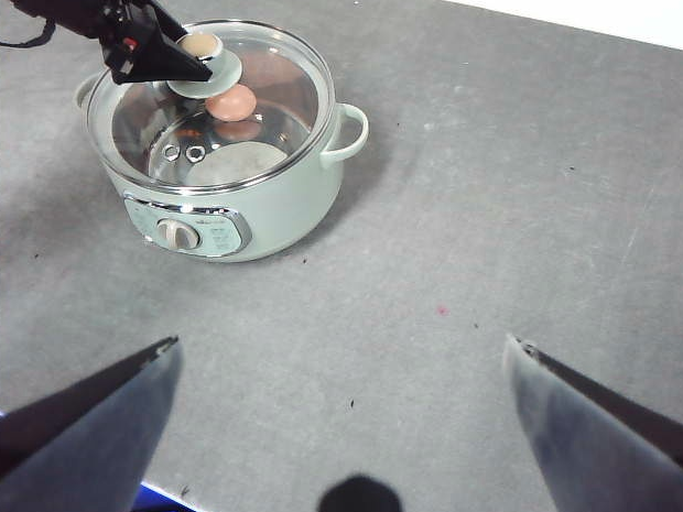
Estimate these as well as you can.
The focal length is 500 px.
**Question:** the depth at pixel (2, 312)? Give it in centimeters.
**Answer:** Approx. 53.0 centimetres.

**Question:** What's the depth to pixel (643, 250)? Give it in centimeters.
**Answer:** Approx. 53.6 centimetres.

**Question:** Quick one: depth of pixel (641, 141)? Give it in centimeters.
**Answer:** Approx. 61.5 centimetres.

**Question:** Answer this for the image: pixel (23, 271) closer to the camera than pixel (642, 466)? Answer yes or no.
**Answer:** No.

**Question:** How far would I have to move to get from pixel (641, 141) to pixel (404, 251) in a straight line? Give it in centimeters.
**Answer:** Approx. 34.2 centimetres.

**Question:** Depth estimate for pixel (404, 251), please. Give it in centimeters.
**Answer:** Approx. 54.9 centimetres.

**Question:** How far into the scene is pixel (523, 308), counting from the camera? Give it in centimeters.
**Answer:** Approx. 50.9 centimetres.

